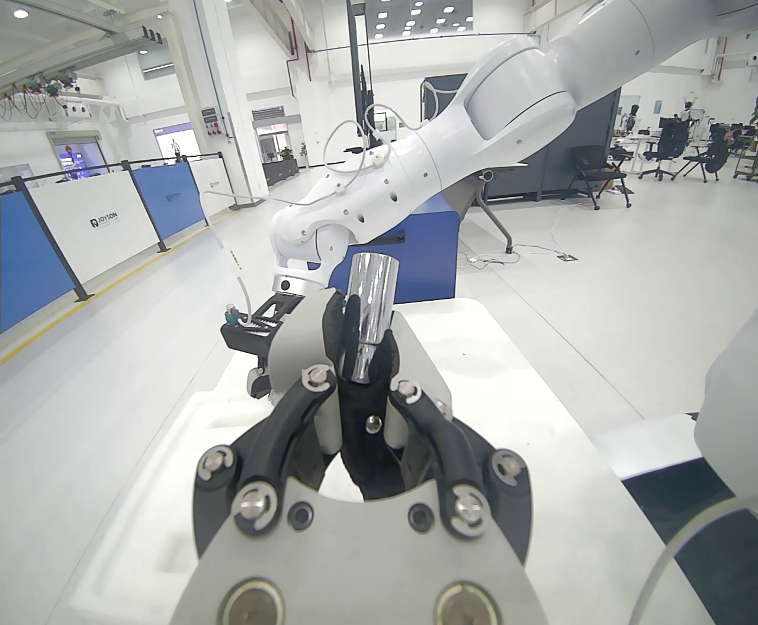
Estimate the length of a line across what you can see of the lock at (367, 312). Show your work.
Physical size ≈ 5.7 cm
Edges: (358, 381), (376, 253)
Size in the image = sqrt((376 - 358)^2 + (381 - 253)^2) = 129 px
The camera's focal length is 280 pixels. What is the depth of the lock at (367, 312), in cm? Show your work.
Distance = focal length * physical size / size in the image = 280 * 5.7 / 129 = 12.4 cm
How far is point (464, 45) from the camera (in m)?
5.291
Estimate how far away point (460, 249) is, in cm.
281.5
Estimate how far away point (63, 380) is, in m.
1.663
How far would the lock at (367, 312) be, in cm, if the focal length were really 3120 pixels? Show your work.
Distance = focal length * physical size / size in the image = 3120 * 5.7 / 129 = 137.9 cm
